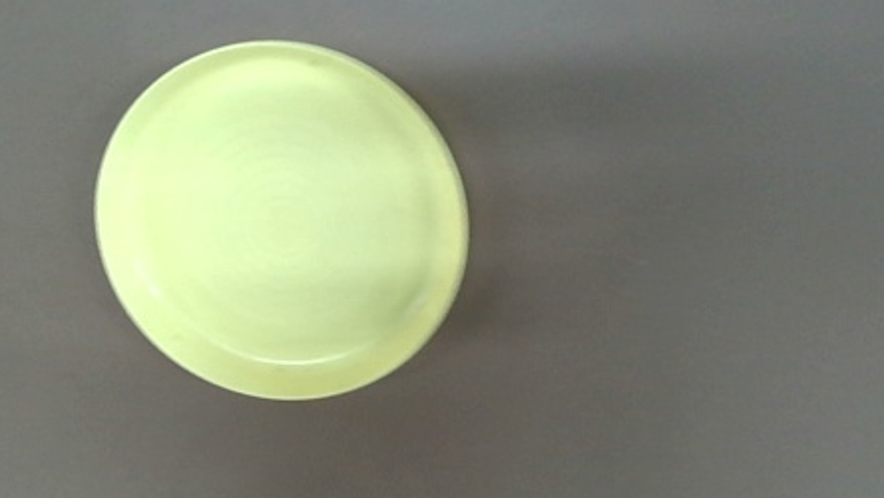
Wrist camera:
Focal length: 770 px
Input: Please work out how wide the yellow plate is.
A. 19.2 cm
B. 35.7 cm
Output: A
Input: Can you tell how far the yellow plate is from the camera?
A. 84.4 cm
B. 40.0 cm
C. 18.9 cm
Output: B
